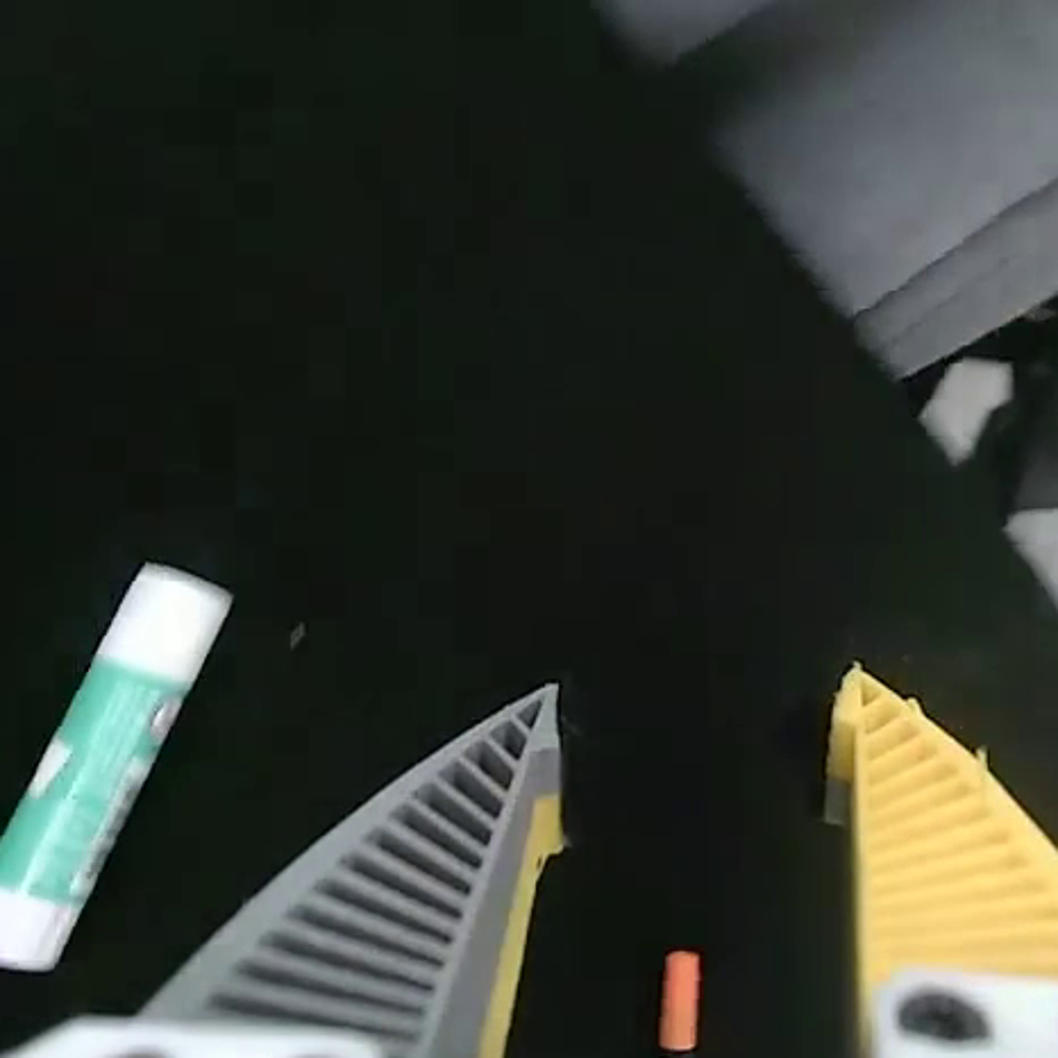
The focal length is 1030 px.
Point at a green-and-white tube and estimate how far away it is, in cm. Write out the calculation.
Location: (39, 875)
Edges: (48, 749), (134, 790)
Apparent size = sqrt((134 - 48)^2 + (790 - 749)^2) = 95 px
Real size: about 1.8 cm
Depth = focal length * real size / apparent size = 1030 * 1.8 / 95 = 19.5 cm
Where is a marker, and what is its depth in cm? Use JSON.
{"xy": [679, 970], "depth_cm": 29.8}
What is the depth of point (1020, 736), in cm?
40.0
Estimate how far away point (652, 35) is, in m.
0.327
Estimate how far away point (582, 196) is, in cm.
30.6
